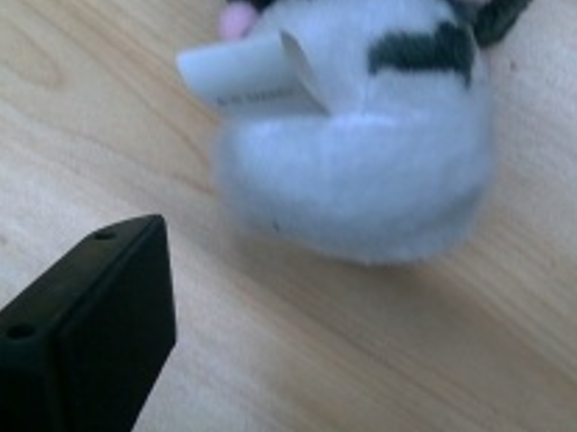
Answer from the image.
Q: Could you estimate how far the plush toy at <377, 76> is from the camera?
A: around 3.7 inches
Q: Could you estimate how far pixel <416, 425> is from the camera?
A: around 5.6 inches
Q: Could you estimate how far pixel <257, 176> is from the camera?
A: around 3.9 inches
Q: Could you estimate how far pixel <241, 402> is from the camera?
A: around 5.8 inches
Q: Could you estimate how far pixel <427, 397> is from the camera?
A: around 5.6 inches
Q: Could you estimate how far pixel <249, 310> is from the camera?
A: around 5.8 inches
